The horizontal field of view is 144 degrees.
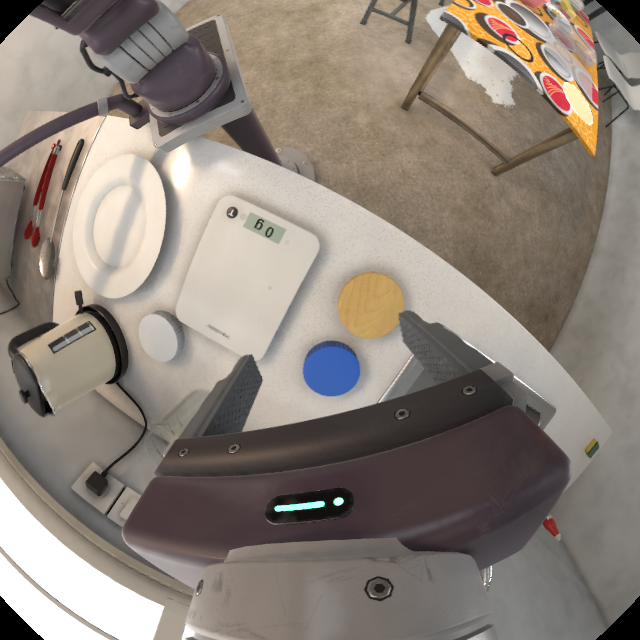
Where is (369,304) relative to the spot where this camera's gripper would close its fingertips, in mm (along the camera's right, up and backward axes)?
(65, 43, -176)

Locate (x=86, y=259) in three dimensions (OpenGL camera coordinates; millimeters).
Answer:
(-464, 120, -345)

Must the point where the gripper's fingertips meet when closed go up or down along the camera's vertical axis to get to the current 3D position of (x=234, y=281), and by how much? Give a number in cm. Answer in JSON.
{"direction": "up", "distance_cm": 7.8}

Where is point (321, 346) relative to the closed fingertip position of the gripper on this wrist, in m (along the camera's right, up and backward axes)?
(-0.003, -0.019, -0.204)

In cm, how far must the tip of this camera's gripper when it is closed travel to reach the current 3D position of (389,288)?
20.4

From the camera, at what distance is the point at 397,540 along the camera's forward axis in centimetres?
3.0

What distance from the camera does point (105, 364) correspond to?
36.0 cm

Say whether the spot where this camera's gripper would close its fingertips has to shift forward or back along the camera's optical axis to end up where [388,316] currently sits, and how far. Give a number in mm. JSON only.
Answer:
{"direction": "forward", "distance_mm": 181}

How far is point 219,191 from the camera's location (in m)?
0.34

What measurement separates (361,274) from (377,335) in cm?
9.4

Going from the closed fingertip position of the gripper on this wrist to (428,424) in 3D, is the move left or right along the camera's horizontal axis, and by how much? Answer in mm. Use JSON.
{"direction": "right", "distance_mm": 21}

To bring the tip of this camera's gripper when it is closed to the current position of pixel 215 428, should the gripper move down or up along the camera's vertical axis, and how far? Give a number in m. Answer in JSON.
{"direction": "down", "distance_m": 0.031}

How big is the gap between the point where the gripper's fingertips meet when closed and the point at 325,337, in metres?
0.22

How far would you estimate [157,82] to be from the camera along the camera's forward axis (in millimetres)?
156

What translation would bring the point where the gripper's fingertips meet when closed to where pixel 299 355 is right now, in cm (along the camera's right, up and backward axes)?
(-3.9, -3.7, -22.7)

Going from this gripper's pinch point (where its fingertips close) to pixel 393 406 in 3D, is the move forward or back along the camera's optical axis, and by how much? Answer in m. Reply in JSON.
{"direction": "back", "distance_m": 0.117}

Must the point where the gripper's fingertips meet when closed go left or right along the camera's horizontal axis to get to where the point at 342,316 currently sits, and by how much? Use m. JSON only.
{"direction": "right", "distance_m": 0.027}

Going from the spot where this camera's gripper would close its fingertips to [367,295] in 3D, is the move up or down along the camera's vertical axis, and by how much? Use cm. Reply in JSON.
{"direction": "up", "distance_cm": 5.6}

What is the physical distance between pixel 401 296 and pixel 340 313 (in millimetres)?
93
